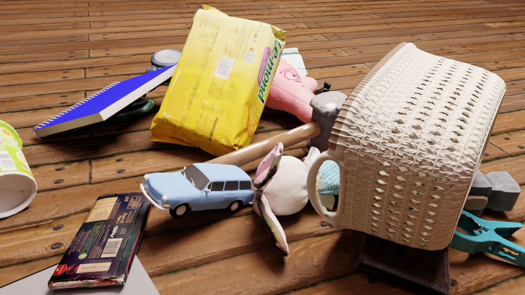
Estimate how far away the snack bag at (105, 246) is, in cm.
43.1
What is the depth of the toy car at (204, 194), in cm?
47.0
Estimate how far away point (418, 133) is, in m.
0.36
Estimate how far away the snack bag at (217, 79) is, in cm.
60.2
